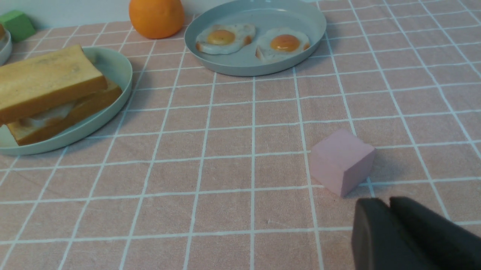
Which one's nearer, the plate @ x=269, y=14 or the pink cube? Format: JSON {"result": "pink cube"}
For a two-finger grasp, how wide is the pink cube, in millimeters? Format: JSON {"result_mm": 50}
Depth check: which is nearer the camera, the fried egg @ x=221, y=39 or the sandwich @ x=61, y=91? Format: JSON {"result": "sandwich"}
